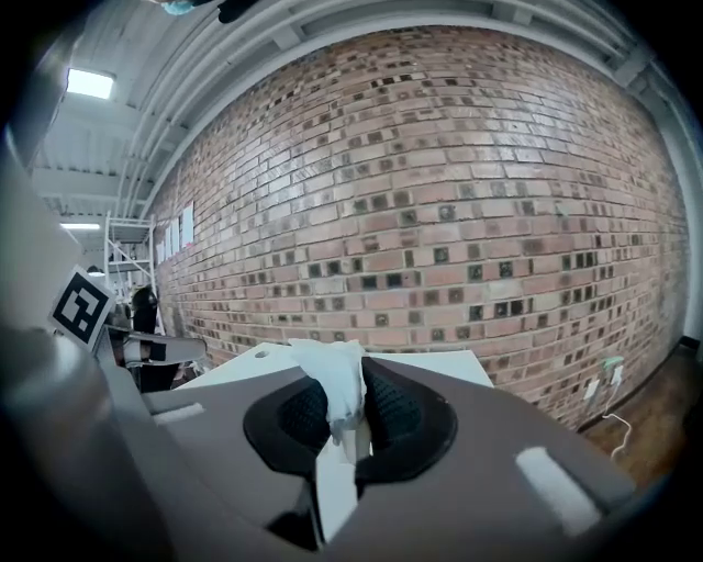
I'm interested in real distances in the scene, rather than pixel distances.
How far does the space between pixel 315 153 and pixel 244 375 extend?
0.79 metres

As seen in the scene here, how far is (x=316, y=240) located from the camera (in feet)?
1.81

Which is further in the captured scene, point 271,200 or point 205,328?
point 205,328

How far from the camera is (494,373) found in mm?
401

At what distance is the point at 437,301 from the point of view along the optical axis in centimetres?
45.2

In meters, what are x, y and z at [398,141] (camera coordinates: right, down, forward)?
(0.148, -0.447, 0.442)

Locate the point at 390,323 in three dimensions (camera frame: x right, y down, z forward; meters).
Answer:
(0.117, 0.144, 0.500)

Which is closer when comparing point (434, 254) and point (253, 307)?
point (434, 254)

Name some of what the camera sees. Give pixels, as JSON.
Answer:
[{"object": "white tissue", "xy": [336, 378]}]

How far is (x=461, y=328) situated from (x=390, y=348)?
0.756 ft

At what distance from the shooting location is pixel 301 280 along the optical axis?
586 millimetres

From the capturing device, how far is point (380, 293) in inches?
19.78

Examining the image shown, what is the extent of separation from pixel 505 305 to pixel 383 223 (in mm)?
449

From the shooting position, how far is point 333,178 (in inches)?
20.36

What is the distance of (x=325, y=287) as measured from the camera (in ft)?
1.83

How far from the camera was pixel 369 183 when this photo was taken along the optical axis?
48.3cm

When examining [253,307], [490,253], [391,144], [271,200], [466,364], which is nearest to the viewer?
[466,364]

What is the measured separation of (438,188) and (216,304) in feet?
3.83
